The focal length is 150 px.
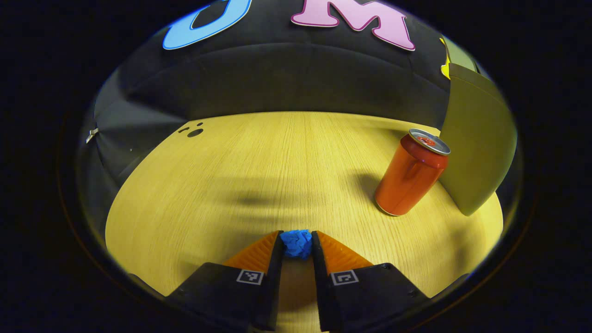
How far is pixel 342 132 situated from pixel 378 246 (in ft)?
0.951

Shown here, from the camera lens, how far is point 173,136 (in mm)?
360

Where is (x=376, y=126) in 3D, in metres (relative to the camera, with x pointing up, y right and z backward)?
(0.153, 0.239, -0.378)

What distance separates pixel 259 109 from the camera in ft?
1.357

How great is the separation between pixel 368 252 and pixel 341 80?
0.434 meters

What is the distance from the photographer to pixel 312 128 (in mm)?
351

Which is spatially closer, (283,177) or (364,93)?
(283,177)

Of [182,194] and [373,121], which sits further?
[373,121]

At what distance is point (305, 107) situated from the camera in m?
0.411

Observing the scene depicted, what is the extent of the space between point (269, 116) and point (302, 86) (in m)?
0.142

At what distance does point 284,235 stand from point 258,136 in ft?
0.858

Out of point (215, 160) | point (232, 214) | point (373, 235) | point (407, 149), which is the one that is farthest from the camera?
point (215, 160)

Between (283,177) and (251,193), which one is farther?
(283,177)

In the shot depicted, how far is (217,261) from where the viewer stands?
119mm

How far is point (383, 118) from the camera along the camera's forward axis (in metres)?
0.430

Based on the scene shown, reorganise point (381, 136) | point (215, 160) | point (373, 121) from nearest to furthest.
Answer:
point (215, 160) → point (381, 136) → point (373, 121)

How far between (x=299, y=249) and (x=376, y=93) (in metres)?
0.478

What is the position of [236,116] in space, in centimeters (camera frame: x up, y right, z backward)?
(20.3, -19.5, -42.7)

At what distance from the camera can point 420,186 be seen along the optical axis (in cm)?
11.3

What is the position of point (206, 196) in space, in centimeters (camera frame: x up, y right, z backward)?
(-4.3, -13.4, -18.9)

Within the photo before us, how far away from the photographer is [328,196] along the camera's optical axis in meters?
0.195

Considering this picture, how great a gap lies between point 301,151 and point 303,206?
0.129 meters

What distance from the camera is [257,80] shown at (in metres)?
0.325
